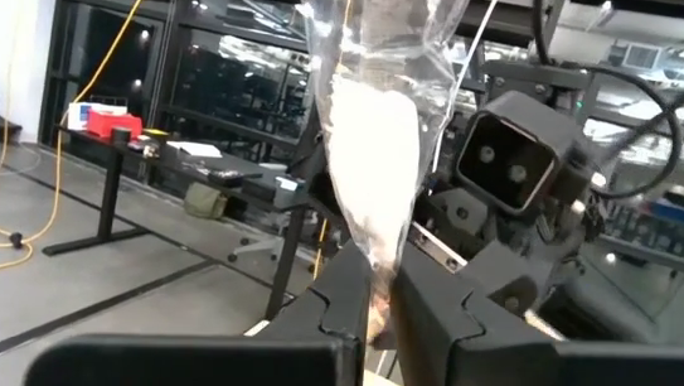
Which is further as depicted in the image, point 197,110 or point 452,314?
point 197,110

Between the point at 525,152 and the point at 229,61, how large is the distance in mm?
3988

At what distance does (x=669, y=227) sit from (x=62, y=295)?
4.074 m

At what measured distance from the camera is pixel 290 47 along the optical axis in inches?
145.20

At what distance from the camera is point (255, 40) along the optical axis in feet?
12.305

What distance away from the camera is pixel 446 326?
0.063 metres

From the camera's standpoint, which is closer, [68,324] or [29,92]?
[68,324]

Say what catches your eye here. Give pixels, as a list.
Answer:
- clear-wrapped toothbrush [364, 193]

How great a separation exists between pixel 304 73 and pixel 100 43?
2316 millimetres

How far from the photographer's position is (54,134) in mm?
4458

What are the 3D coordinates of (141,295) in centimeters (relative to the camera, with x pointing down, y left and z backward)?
(58.9, 115.3, -233.1)

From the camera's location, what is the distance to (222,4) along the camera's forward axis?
3781 millimetres

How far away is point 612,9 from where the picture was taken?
288.6 centimetres

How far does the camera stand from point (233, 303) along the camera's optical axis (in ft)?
8.296

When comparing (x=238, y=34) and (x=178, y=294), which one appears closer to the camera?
(x=178, y=294)

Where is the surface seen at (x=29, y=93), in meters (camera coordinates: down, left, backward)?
(-1.047, 3.305, -4.207)

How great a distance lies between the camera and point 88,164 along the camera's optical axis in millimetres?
4418

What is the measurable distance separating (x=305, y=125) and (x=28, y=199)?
7.433 ft
